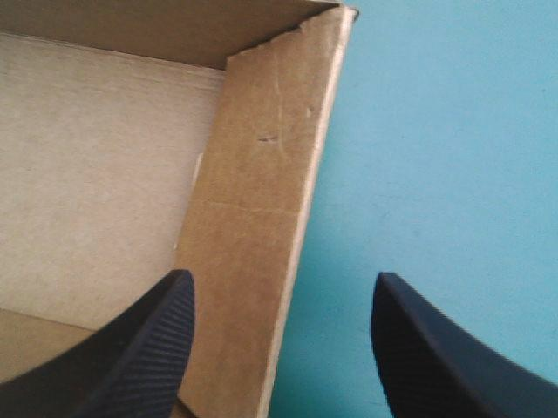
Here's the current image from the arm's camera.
> What's the distance from my viewpoint to the spot at column 166, row 38? I need it in millimetres.
246
> Is the spot at column 245, row 365 nearer to the camera than the spot at column 163, row 274, or the other way round?
spot at column 245, row 365
> What is the depth value of the spot at column 317, row 299? I need it in millimetres.
263
> Measured from the camera, is the spot at column 365, row 374 farther than the spot at column 246, row 166? Write 1 for yes and 0 for no.
1
> Is the spot at column 228, row 202 out past 510 mm from the camera? Write 1 for yes and 0 for no.
0
